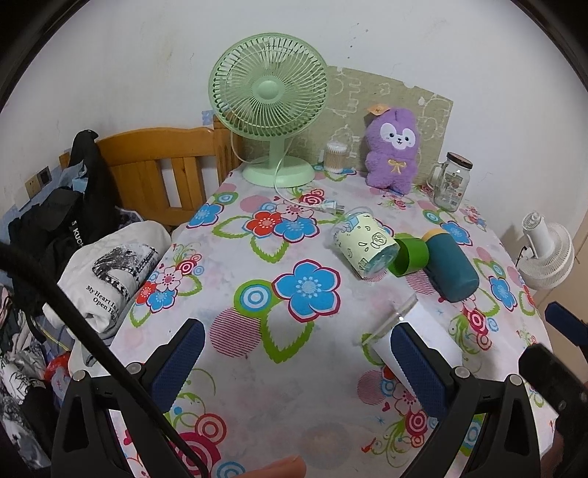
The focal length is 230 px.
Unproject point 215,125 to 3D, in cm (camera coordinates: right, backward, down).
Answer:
(-21.6, -50.4, -35.3)

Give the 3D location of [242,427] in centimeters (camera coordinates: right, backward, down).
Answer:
(-4.9, -15.7, 15.5)

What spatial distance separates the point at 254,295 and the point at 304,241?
12.6cm

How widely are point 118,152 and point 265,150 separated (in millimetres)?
550

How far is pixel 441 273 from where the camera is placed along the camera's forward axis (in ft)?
0.894

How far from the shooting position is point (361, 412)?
0.173 meters

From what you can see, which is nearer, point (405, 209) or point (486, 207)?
point (405, 209)

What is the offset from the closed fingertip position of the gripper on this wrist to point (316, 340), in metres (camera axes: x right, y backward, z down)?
(0.022, -0.101, 0.055)

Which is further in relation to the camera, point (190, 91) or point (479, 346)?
point (190, 91)

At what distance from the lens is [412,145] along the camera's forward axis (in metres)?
0.450

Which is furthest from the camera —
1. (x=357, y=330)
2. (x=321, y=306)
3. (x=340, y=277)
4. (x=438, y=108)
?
(x=438, y=108)

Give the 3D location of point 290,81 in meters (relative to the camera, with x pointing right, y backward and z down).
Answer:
(-0.011, -0.296, -0.296)

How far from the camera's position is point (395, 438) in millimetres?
149

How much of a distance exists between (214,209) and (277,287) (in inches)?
8.73

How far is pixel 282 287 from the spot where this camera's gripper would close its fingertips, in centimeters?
15.2

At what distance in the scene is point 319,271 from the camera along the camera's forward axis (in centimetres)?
30.6

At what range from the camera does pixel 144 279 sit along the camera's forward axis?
0.424 metres

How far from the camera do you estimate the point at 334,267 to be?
31.4 centimetres

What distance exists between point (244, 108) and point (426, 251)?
379mm

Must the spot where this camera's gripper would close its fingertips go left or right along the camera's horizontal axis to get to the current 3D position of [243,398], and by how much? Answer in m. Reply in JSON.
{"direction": "left", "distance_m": 0.050}

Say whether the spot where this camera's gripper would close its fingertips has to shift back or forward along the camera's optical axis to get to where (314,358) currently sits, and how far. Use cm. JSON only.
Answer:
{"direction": "forward", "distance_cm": 8.5}

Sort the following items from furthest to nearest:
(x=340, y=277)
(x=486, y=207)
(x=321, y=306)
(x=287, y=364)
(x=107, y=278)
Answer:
(x=486, y=207), (x=107, y=278), (x=340, y=277), (x=321, y=306), (x=287, y=364)

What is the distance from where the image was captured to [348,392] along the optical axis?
0.189 meters

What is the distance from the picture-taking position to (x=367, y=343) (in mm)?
229

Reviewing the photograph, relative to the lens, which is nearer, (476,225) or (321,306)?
(321,306)

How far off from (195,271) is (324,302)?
17.8 cm

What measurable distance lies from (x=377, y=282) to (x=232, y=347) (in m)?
0.205
